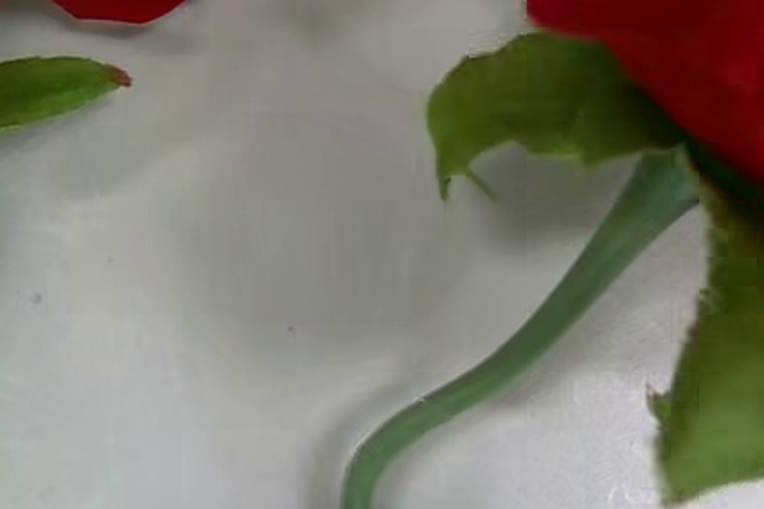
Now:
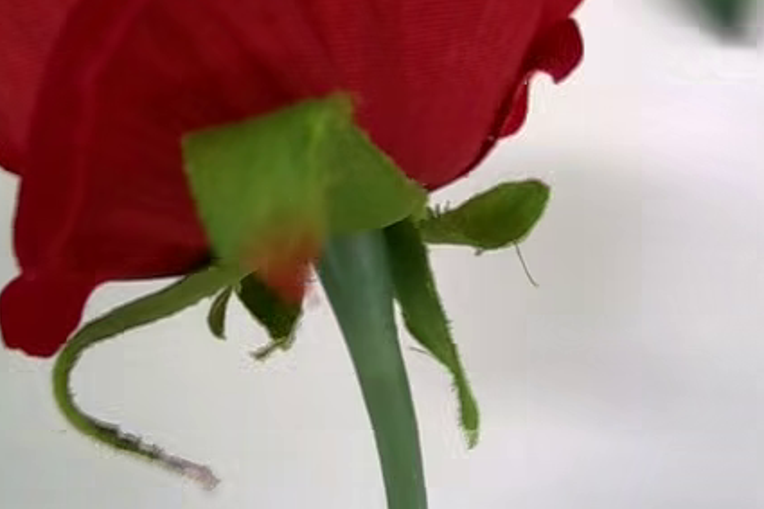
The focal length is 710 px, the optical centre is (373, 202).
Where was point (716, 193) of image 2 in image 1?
out of view
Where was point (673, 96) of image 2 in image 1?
out of view
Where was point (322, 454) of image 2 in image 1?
out of view
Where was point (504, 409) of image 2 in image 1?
out of view
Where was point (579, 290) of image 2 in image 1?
out of view
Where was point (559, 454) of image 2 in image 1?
out of view
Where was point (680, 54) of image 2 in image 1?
out of view
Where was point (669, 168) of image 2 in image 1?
out of view
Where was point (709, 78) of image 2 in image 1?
out of view
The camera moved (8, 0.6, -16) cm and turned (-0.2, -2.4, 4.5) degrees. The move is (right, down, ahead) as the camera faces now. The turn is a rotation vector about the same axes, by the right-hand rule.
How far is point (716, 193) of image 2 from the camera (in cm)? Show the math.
In image 1: out of view, so can't triangulate
Estimated depth ≈ 24.0 cm
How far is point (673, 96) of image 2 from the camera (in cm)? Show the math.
In image 1: out of view, so can't triangulate
Estimated depth ≈ 23.7 cm
